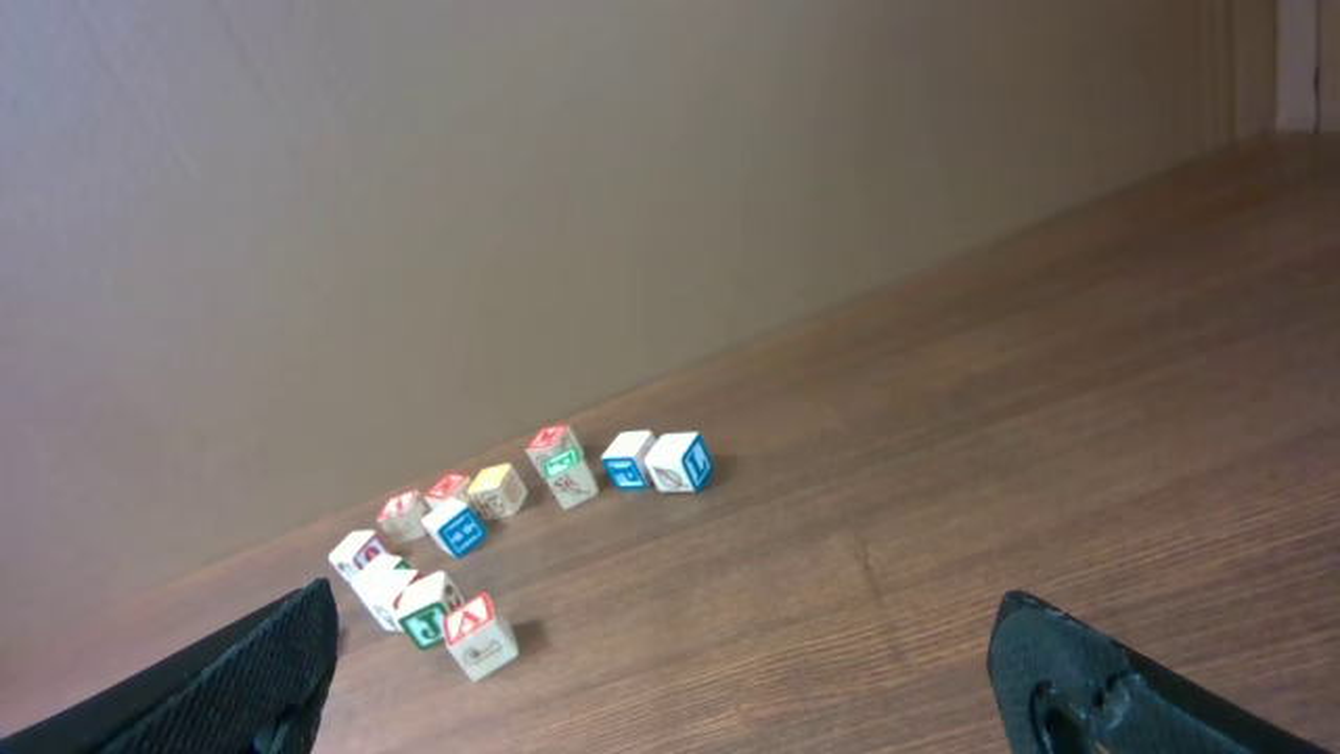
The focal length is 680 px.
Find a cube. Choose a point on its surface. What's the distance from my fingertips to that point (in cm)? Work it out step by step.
Where the fingertips would meet: pixel (662, 624), depth ~ 9.5 cm
Cube: pixel (677, 457), depth ~ 44.4 cm
Ahead = object depth - fingertip depth = 44.4 - 9.5 = 34.9 cm
Right of the fingertips ~ 0.9 cm
Down from the fingertips ~ 1.9 cm
Straight-line distance = sqrt(ahead**2 + right**2 + down**2) = sqrt(34.9**2 + 0.9**2 + 1.9**2) = 35.0 cm
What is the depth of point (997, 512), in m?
0.333
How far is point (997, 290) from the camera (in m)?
0.521
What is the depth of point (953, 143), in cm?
56.9
